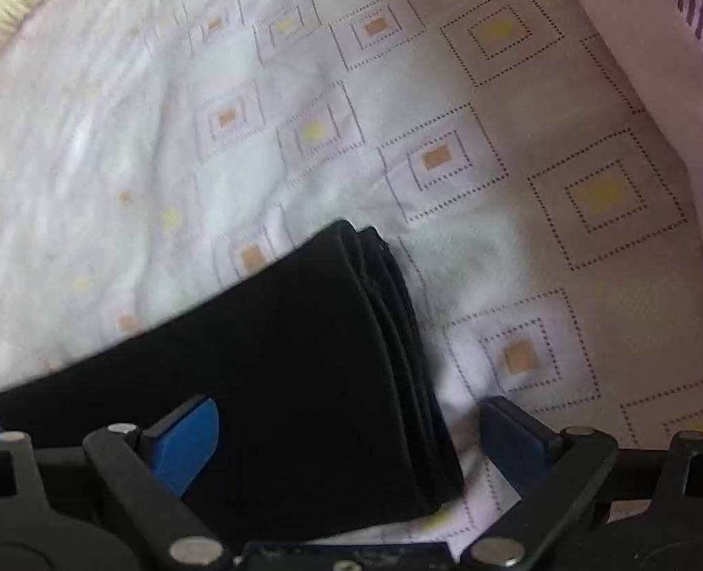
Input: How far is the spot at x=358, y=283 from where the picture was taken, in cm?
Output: 16.4 centimetres
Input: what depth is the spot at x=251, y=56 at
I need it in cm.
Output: 25.7 centimetres
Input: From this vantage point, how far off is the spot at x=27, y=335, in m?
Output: 0.310 metres
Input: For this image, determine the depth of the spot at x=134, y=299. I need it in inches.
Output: 10.0 inches
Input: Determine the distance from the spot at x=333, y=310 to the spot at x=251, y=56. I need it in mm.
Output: 166 millimetres
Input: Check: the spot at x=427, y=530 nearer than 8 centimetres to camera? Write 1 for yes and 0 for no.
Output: 0
